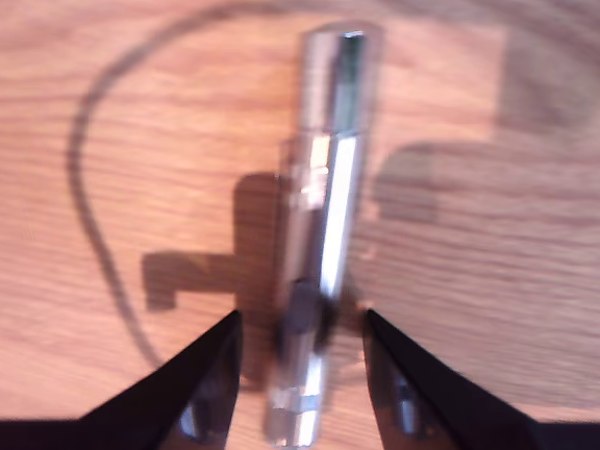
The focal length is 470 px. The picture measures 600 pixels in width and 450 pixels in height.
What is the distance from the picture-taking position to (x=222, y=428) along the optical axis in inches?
4.31

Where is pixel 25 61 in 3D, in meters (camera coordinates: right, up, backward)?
(-0.073, 0.044, -0.127)

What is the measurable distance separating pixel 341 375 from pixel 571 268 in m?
0.071

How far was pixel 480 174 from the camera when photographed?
124 mm

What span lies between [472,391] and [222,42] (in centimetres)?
9.9

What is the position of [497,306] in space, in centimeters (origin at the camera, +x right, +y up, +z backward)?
(5.5, -2.3, -13.3)

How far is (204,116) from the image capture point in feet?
0.414

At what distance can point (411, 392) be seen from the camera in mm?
93

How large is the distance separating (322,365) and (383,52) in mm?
84

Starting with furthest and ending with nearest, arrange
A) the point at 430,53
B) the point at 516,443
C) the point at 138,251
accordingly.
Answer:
1. the point at 138,251
2. the point at 430,53
3. the point at 516,443

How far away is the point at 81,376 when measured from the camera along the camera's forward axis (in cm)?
15.2

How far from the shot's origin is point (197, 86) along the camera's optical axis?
0.124m

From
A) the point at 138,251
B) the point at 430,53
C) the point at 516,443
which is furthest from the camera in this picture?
the point at 138,251

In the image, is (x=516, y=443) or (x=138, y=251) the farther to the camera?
(x=138, y=251)

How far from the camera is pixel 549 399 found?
0.139 m

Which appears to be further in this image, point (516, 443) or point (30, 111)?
point (30, 111)

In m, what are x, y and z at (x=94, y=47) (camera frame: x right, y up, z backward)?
(-0.054, 0.047, -0.124)

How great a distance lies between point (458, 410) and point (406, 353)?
0.075 ft

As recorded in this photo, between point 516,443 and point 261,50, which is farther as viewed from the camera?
point 261,50

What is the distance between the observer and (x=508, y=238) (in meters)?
0.128

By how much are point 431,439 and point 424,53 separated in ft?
0.285

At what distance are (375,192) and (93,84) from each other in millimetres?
81

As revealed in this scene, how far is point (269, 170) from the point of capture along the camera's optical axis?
0.129 metres
